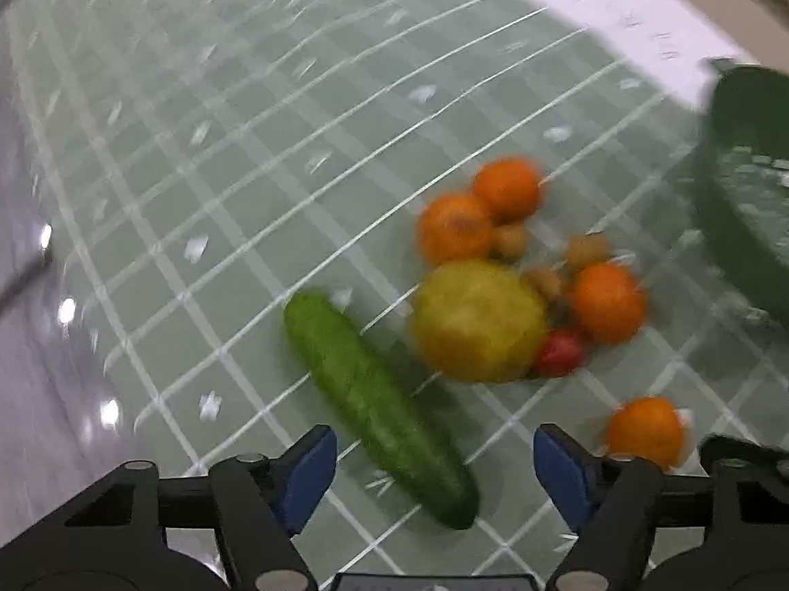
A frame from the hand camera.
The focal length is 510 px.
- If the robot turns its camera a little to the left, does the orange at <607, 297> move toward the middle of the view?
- no
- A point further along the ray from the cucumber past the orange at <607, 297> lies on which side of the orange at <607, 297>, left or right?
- right
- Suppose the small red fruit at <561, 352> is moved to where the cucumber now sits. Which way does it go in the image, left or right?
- left
